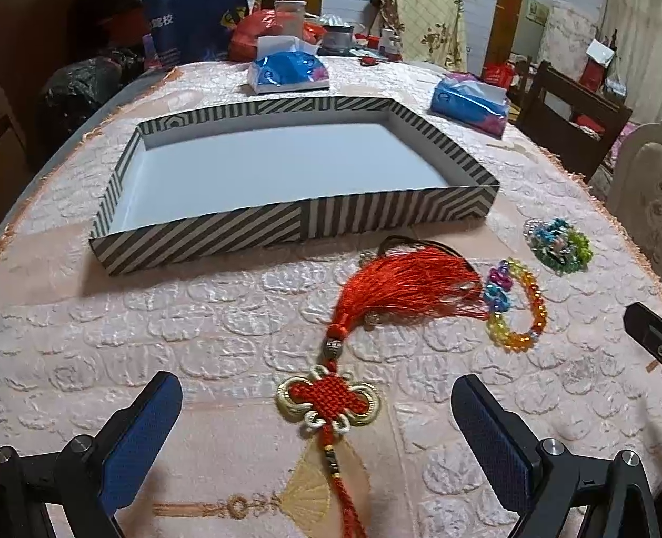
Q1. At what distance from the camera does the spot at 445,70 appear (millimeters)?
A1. 2375 mm or so.

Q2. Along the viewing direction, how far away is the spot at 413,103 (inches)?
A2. 20 in.

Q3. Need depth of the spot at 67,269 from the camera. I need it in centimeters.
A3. Around 20 cm.

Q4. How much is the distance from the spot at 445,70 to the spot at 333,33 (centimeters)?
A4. Estimated: 224 cm.

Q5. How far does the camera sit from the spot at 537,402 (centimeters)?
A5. 16 cm from the camera.

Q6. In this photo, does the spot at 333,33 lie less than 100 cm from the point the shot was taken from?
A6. yes

